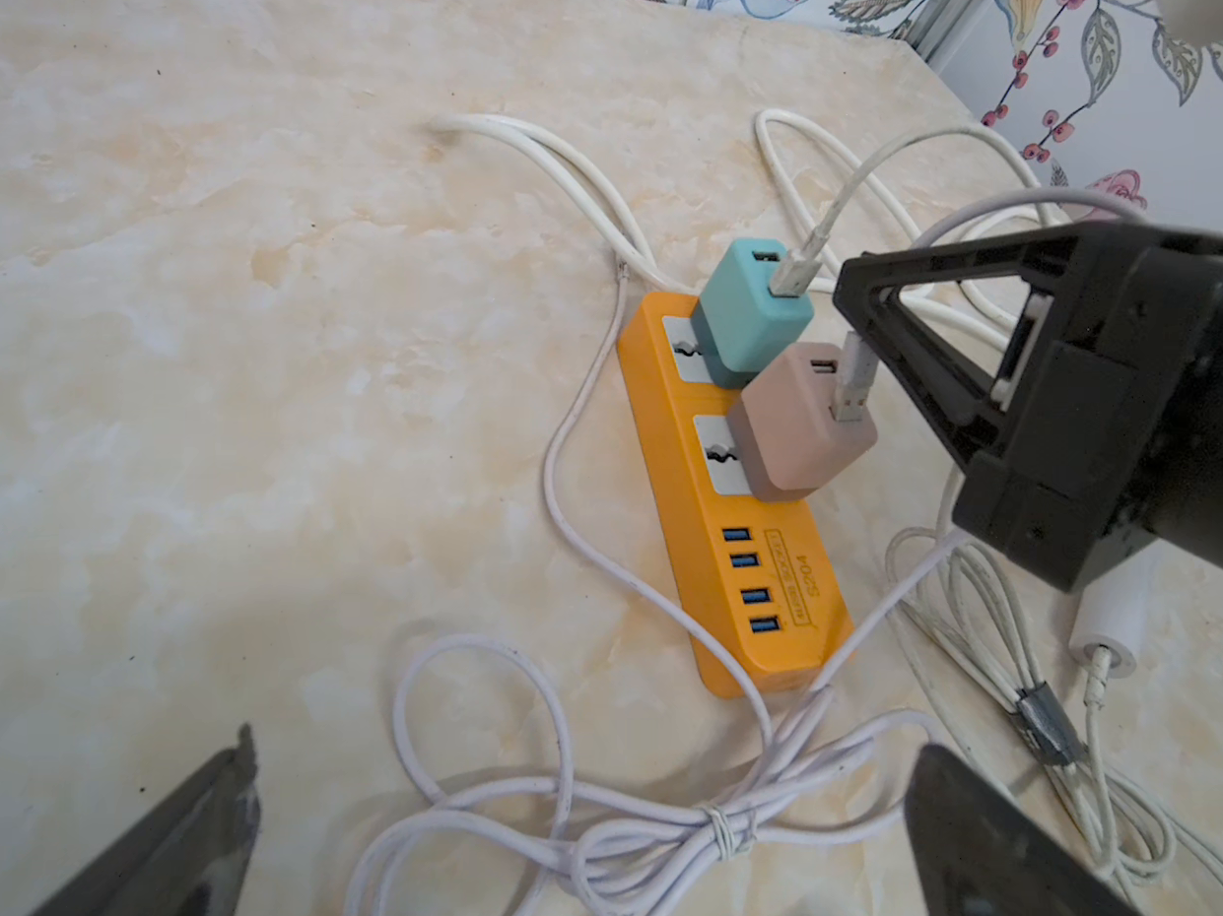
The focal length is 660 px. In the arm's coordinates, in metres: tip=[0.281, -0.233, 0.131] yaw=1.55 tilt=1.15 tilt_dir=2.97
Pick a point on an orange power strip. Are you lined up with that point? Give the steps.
Orange power strip: pixel (756, 580)
Where the gripper would land if lowered vertically: (448, 868)
Error right in the image ≈ 0.091 m
Error up in the image ≈ 0.079 m
Image right, in the arm's axes = (cos(yaw), sin(yaw)) = (cos(1.55), sin(1.55)) = (0.021, 1.000)
Image up, in the arm's axes = (-sin(yaw), cos(yaw)) = (-1.000, 0.021)
Move = error right * image right + error up * image up = 0.091 * (0.021, 1.000) + 0.079 * (-1.000, 0.021) = (-0.077, 0.093) m
Goal = tip + move = (0.281, -0.233) + (-0.077, 0.093) = (0.204, -0.140) m
Distance to move = sqrt((-0.077)^2 + 0.093^2) = 0.121 m
Lined up (within 0.02 m)? 0.121 >= 0.02, so no
